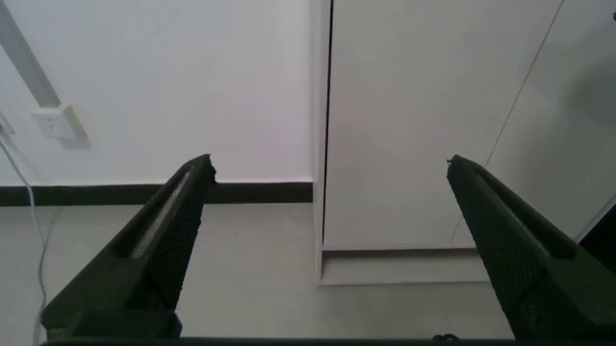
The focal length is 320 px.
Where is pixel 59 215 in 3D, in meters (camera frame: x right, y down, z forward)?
(-0.571, 0.089, 0.724)

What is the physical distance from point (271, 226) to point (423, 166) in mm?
386

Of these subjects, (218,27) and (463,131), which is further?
(218,27)

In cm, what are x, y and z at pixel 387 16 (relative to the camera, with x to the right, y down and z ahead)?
(7.6, -15.0, 29.4)

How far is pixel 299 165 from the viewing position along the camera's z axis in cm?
69.3

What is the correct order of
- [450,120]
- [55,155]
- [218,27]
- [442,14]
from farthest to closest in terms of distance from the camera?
[55,155]
[218,27]
[450,120]
[442,14]

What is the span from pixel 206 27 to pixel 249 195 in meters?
0.36

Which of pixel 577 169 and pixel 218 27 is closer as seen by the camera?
pixel 577 169

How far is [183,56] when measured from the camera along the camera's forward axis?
54.7 cm

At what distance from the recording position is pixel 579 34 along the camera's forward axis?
31.1 centimetres

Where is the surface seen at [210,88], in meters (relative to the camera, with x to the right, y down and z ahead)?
(-0.177, -0.163, 0.582)

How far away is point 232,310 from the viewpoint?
0.57m

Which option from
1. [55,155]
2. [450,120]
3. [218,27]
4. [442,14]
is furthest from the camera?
[55,155]

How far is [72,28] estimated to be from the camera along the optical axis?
0.52m

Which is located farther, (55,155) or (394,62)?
(55,155)

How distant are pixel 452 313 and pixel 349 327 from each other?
0.623ft

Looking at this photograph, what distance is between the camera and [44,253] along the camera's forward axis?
656mm

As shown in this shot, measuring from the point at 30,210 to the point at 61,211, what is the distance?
77 mm

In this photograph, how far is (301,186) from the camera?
718 mm

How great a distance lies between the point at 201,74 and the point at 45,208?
0.53 m

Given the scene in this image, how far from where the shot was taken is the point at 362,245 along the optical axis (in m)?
0.51

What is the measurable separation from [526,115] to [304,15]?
0.35m

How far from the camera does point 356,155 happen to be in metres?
0.39
